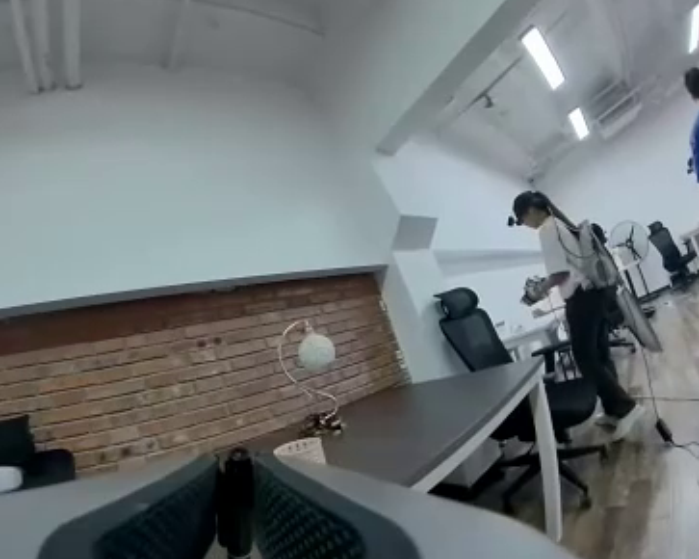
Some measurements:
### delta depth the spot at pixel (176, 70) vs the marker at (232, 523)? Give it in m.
1.53

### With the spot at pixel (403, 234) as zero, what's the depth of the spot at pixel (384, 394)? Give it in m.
-0.43

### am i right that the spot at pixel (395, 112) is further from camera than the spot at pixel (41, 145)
Yes

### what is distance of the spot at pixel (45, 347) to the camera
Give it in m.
0.67

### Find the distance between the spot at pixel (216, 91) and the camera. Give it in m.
1.72

